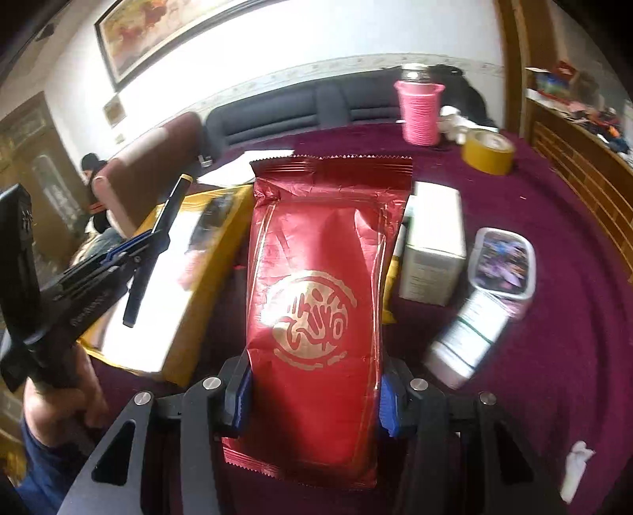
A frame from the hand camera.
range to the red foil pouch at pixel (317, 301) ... 95 millimetres.
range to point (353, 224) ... 102 millimetres.
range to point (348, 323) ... 93 millimetres.
